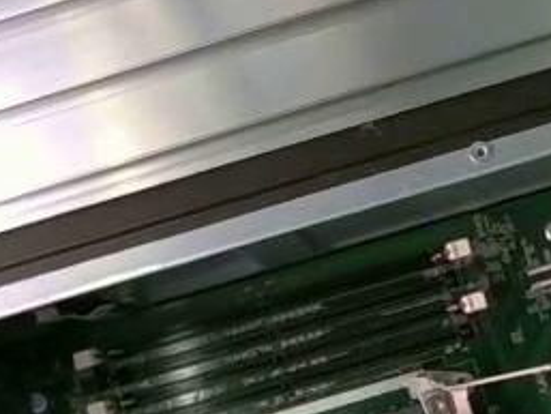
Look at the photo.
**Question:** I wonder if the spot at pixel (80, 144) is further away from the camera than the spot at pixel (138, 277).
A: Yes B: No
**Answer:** A

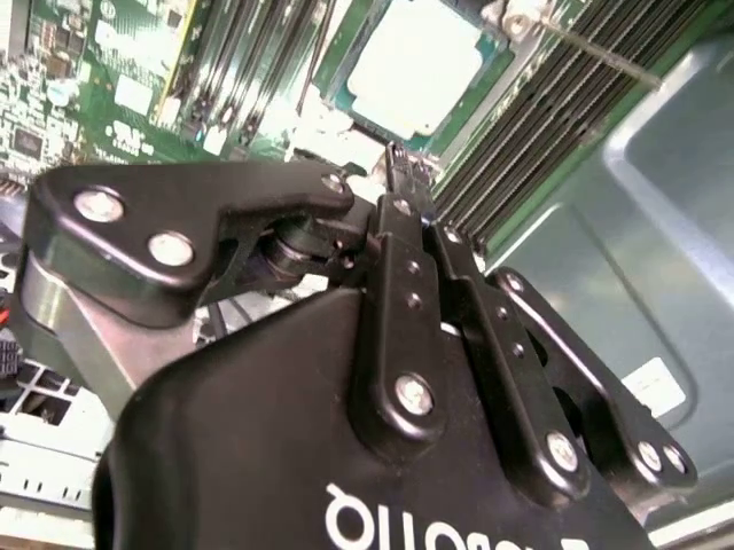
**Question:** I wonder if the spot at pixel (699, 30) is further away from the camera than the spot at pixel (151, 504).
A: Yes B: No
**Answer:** A

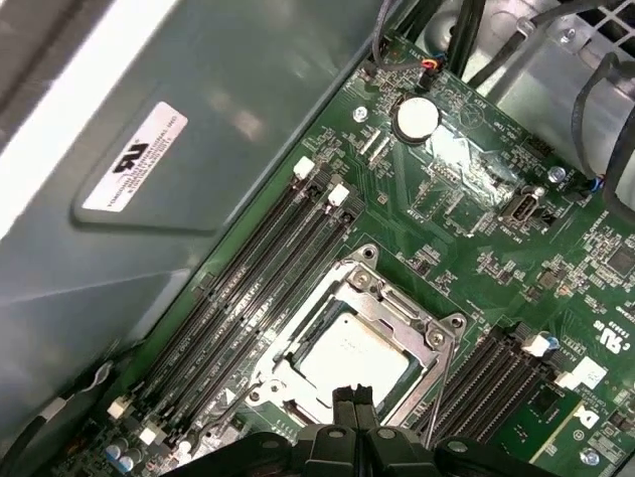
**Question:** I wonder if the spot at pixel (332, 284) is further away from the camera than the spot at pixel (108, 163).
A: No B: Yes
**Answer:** B

